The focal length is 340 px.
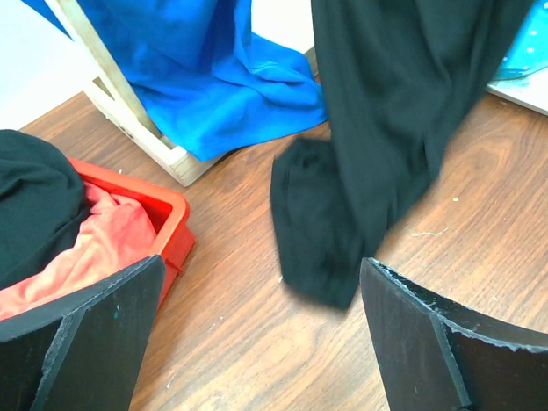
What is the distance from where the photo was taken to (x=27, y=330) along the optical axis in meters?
0.072

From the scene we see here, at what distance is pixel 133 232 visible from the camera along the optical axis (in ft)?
1.121

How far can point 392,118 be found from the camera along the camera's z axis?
36.1 cm

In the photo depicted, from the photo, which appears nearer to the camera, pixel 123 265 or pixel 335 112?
pixel 123 265

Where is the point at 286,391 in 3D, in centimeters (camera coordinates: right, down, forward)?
(1.2, 17.0, 30.8)

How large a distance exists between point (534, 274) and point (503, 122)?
195mm

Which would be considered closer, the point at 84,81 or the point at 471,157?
the point at 471,157

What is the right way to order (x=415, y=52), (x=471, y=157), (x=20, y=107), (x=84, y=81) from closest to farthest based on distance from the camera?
1. (x=415, y=52)
2. (x=471, y=157)
3. (x=84, y=81)
4. (x=20, y=107)

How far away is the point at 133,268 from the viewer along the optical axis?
0.124m

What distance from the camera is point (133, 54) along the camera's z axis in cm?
42.9

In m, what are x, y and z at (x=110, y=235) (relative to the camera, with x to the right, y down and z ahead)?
(-0.155, 0.029, 0.324)

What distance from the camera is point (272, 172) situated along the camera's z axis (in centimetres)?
42.7

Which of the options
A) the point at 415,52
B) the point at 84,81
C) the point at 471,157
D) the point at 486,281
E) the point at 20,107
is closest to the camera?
the point at 486,281

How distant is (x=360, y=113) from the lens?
36.2 cm

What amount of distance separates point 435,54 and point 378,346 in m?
0.332

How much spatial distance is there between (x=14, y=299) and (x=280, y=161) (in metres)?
0.305

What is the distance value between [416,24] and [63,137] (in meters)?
0.503

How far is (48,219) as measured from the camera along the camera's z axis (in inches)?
13.46

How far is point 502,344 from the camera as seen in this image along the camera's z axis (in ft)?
0.192

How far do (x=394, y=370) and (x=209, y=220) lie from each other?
0.328 meters

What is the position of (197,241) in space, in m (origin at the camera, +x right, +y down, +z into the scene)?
(-0.089, 0.042, 0.399)

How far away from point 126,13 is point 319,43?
202mm
